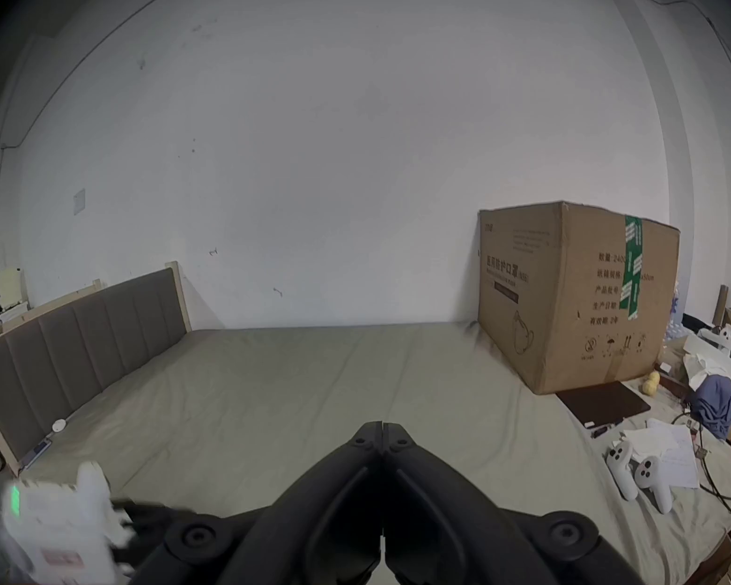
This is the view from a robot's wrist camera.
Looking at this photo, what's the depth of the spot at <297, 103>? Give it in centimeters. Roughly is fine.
approx. 100 centimeters

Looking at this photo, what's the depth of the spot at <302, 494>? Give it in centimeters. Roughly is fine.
approx. 6 centimeters

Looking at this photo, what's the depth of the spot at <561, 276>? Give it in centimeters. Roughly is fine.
approx. 50 centimeters

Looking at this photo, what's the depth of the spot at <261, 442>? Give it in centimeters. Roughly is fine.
approx. 49 centimeters

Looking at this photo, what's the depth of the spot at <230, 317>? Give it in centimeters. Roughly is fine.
approx. 127 centimeters

